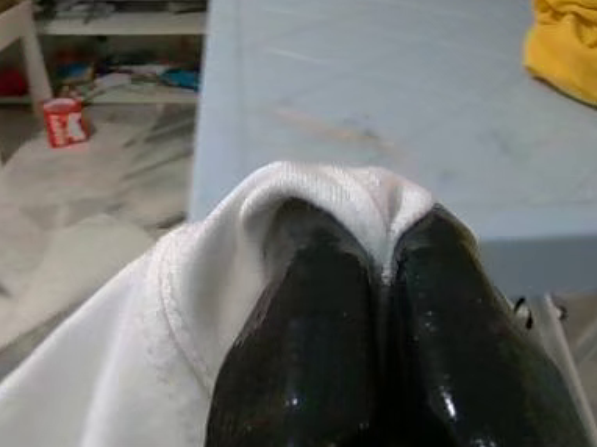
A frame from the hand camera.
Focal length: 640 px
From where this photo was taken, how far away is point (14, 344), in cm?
That's 131.7 cm.

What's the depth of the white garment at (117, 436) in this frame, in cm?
Somewhere near 10.6 cm.

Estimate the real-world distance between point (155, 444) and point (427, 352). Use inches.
Looks like 2.3 in.

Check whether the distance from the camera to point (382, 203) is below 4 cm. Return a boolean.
false

